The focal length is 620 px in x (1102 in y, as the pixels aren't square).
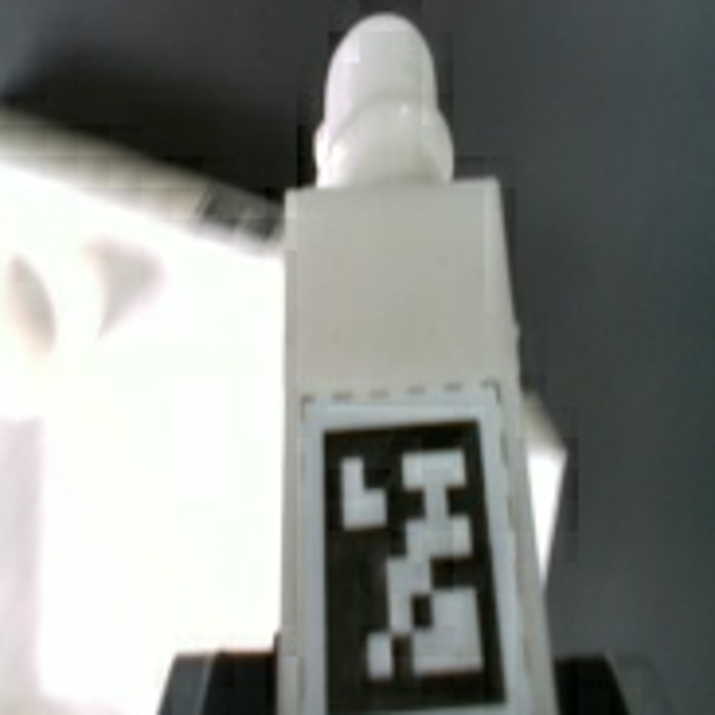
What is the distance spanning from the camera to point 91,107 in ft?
0.631

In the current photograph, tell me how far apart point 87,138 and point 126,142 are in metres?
0.012

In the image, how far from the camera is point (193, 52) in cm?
19.0

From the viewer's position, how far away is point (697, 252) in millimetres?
206

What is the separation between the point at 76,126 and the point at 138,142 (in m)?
0.019

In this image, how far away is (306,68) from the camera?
0.192 meters

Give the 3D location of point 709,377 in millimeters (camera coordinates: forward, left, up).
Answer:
(215, -123, -4)

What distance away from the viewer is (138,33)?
0.620 feet

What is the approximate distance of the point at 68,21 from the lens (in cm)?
18.7

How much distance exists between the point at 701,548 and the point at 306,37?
0.176 metres

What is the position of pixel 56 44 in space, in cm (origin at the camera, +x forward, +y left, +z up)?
(18.8, 9.0, 5.3)

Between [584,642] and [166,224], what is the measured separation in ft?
0.568

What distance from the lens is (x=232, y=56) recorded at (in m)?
0.191

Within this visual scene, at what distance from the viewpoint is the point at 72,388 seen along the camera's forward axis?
0.205 m

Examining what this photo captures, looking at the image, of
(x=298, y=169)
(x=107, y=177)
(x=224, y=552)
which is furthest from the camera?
(x=224, y=552)

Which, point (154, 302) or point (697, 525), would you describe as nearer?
point (154, 302)

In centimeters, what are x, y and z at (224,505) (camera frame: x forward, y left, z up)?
(21.7, 4.7, -2.9)

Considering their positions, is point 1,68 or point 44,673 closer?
point 1,68

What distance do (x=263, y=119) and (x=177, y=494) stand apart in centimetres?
7.9

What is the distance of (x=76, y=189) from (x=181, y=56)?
0.042 meters

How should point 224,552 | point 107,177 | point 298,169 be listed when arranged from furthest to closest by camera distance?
1. point 224,552
2. point 298,169
3. point 107,177

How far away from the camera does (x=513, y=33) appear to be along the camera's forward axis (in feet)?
0.629
